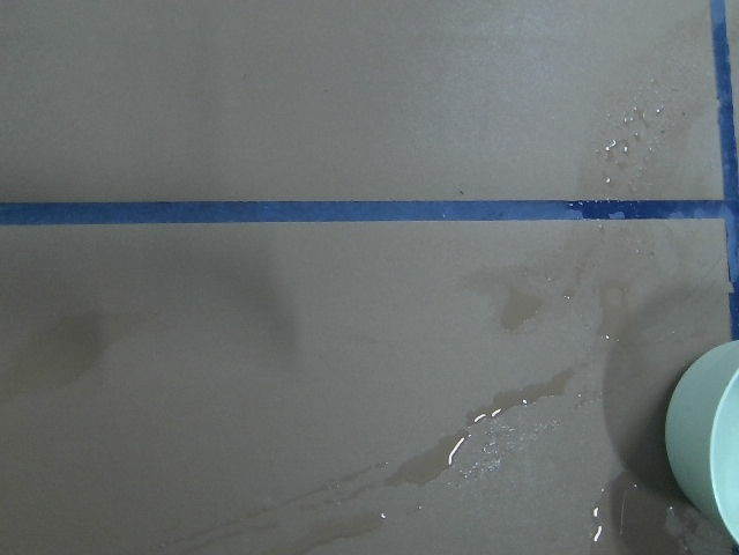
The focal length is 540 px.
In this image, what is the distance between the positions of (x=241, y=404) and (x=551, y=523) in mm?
167

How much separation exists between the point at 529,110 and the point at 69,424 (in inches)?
10.43

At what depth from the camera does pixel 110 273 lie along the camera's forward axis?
9.43 inches

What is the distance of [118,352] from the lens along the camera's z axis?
0.785 feet

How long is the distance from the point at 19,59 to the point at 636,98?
11.92 inches

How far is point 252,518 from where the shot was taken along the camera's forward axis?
0.810ft

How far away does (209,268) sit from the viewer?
0.811 feet

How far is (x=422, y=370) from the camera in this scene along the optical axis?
0.863 feet

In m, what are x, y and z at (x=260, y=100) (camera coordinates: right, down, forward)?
(-0.052, -0.085, 0.253)

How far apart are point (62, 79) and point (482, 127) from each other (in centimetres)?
19.7

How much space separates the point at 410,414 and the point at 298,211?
11.2 centimetres

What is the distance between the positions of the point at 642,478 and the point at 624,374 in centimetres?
5.6

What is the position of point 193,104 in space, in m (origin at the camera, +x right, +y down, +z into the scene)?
(-0.081, -0.081, 0.248)

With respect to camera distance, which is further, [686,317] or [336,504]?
[686,317]

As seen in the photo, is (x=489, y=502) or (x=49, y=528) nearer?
(x=49, y=528)

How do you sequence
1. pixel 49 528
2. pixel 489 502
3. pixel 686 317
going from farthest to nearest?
pixel 686 317 > pixel 489 502 > pixel 49 528

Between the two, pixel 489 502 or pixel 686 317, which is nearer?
pixel 489 502

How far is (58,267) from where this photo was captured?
0.24 meters

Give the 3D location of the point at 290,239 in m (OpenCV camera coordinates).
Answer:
(-0.038, -0.019, 0.254)

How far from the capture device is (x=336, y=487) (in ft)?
0.83

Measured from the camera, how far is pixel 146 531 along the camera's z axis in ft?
0.78

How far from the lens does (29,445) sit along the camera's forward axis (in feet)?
0.76

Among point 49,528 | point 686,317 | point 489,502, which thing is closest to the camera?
point 49,528
